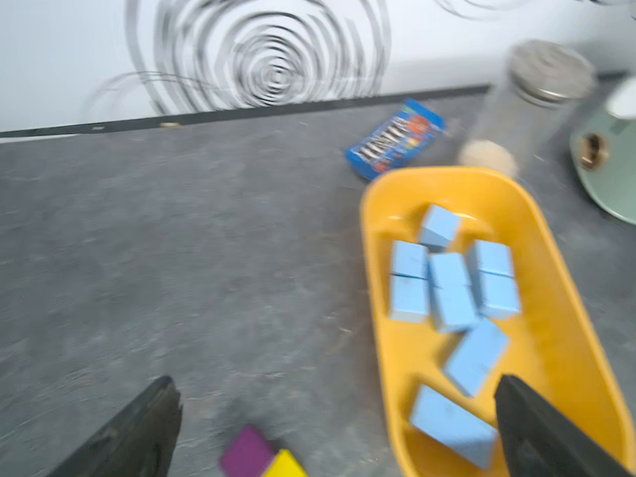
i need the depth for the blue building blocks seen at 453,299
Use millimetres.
approximately 298 mm
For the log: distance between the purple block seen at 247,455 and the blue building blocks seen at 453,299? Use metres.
approximately 0.194 m
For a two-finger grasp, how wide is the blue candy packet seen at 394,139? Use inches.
approximately 2.3 in
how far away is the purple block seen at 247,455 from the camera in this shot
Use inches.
approximately 9.3 in
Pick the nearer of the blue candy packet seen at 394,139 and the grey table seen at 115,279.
the grey table
